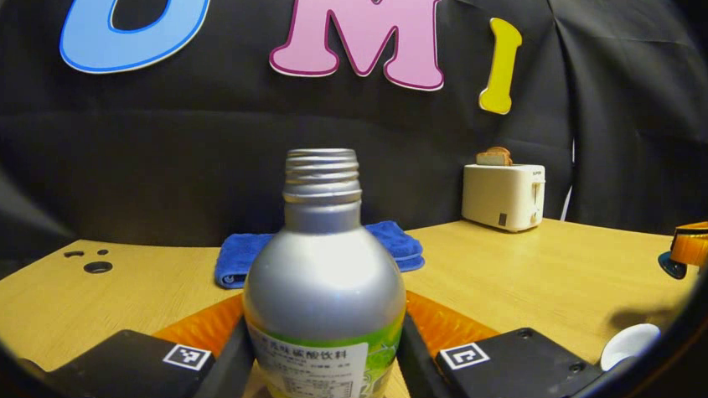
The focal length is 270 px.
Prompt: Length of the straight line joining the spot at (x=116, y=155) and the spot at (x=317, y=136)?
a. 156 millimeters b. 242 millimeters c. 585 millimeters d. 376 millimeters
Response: d

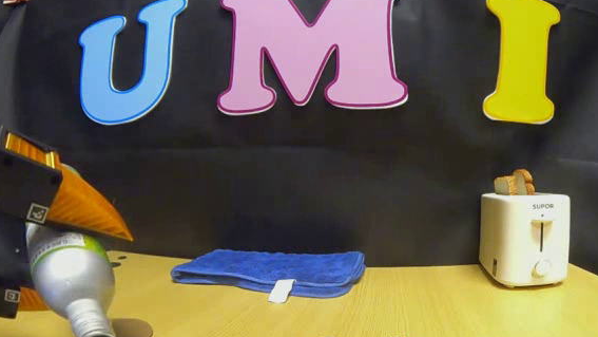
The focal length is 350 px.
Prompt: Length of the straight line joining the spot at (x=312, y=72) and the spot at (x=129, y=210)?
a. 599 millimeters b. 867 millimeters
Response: a

